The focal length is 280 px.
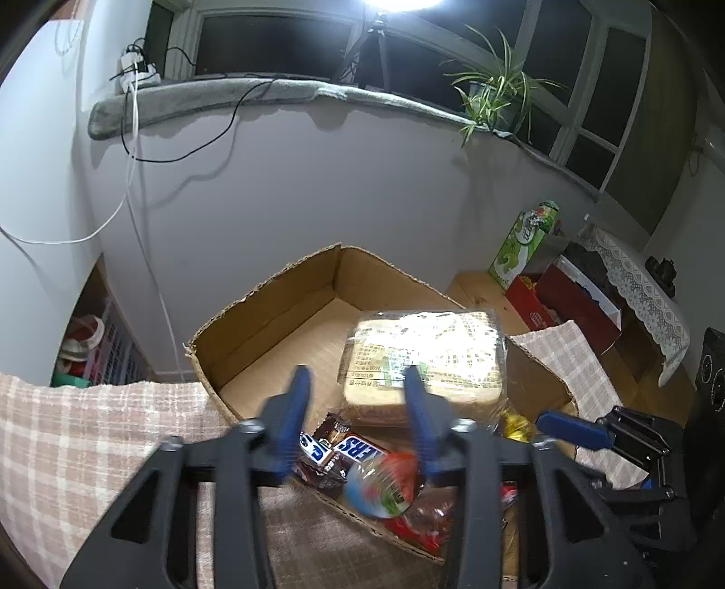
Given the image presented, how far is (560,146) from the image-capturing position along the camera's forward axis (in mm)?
1396

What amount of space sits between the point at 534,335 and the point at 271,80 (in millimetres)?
564

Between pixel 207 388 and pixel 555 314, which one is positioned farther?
pixel 555 314

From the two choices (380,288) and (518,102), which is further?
(518,102)

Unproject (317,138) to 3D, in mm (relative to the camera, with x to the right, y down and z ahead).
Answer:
(-72, -296, 443)

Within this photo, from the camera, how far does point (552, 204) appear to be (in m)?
0.681

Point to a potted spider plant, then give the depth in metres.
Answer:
(494, 95), 0.401 metres

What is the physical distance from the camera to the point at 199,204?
1.488 ft

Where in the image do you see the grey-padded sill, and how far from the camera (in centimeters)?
[254,95], 34.4 centimeters

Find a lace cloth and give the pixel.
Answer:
(644, 290)

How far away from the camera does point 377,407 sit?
0.166 meters

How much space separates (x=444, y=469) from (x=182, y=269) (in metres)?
0.640

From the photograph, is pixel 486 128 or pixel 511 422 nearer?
pixel 511 422

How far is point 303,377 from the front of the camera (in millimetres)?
105

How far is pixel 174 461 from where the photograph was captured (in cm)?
5.7

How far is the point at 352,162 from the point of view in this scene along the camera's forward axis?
1.628 ft

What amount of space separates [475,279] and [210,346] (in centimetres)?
84.5

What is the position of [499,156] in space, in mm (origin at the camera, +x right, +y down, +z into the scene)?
(356, -364, 565)

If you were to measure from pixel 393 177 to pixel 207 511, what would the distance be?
1.986 feet

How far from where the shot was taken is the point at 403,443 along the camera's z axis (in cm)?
18.8
